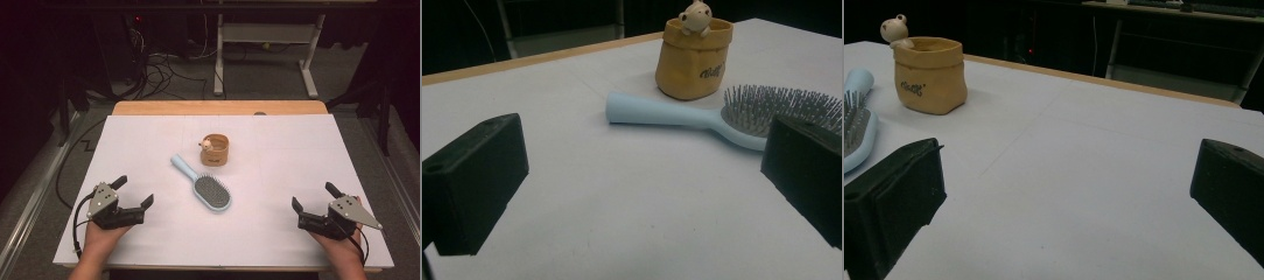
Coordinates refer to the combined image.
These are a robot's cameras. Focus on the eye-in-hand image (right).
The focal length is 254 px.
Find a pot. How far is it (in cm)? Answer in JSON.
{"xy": [929, 74], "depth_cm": 27.7}
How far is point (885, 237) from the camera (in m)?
0.061
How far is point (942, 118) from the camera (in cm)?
30.1
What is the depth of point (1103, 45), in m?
1.599
